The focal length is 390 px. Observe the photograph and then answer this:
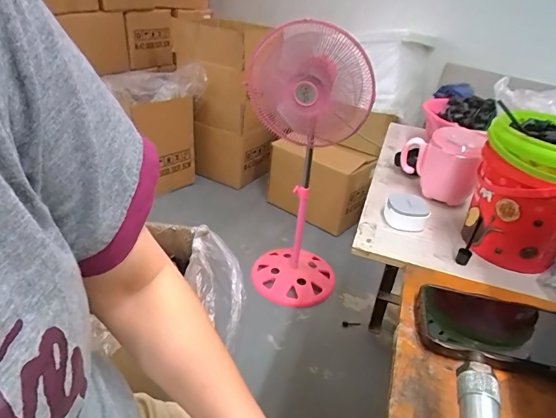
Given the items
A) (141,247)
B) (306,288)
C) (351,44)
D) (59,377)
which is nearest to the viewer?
(59,377)

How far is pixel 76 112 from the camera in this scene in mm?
208

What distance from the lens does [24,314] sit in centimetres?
17.0

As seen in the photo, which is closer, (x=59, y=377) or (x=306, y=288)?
(x=59, y=377)

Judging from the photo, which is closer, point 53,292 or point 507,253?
point 53,292

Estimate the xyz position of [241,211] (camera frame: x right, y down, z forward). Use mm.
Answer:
(-170, 11, 1845)

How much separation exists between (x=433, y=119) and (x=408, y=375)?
49.2 cm

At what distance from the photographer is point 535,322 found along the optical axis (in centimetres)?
48.4

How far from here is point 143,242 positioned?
0.301 m

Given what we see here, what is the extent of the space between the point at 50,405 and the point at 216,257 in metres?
0.715

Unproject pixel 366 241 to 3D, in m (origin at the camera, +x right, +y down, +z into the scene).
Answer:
(0.108, 0.040, 0.479)

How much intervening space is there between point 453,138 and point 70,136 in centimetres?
48.6

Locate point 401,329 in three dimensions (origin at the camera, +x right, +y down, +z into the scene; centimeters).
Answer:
(11.5, 11.2, 36.6)

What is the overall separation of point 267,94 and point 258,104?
0.046 m

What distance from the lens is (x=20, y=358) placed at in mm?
165

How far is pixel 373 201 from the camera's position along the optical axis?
0.561 meters

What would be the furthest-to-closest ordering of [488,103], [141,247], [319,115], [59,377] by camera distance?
[319,115], [488,103], [141,247], [59,377]

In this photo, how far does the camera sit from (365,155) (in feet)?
5.405

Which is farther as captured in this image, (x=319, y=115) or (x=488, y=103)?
(x=319, y=115)

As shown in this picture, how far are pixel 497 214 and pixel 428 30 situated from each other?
1244 mm

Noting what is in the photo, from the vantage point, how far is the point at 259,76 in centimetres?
105.9

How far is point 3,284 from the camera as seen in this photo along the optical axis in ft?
0.531

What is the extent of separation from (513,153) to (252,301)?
1.058 meters
